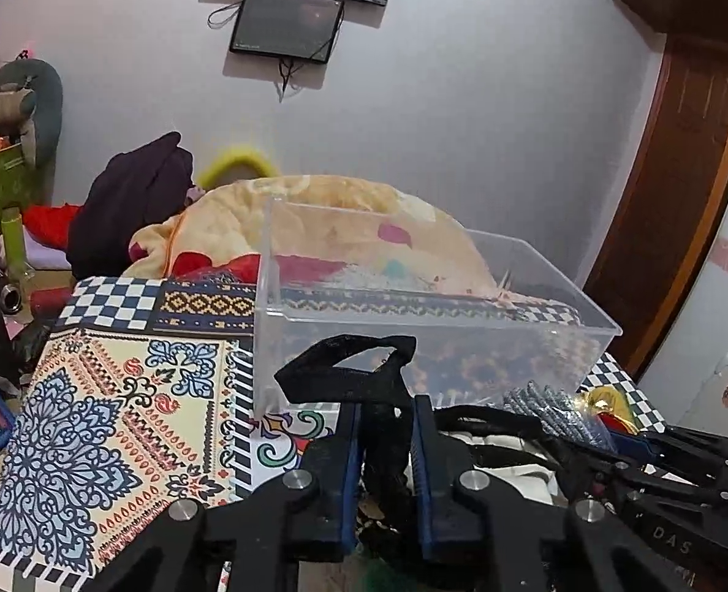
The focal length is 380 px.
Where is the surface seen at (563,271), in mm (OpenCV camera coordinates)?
(1303, -175, 2229)

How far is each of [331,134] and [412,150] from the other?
377 millimetres

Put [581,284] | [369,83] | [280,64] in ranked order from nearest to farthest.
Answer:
[280,64] < [369,83] < [581,284]

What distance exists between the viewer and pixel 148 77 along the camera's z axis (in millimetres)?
1151

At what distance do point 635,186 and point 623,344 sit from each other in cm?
97.8

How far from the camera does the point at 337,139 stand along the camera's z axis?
150.7 cm

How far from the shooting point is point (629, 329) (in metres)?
1.81

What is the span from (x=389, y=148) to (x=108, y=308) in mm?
1512

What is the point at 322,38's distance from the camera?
1.20 metres

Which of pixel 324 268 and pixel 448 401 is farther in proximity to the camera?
pixel 324 268

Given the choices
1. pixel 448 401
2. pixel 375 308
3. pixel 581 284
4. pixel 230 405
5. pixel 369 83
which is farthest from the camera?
pixel 581 284

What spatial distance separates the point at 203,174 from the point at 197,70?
445 mm

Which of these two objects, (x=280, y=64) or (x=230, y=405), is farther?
(x=280, y=64)

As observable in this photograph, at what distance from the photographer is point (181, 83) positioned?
1212 millimetres

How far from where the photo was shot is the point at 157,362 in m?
0.22

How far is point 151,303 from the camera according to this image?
0.27 meters

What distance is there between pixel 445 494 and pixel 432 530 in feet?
0.04

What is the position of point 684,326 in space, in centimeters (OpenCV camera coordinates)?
(118.2, 10.1, 102.2)

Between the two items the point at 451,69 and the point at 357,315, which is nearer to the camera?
the point at 357,315

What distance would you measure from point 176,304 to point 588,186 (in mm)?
2322

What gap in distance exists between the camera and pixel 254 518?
0.208ft

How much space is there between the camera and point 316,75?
1.34 meters

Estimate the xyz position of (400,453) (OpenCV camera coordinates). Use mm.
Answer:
(11, 47, 106)
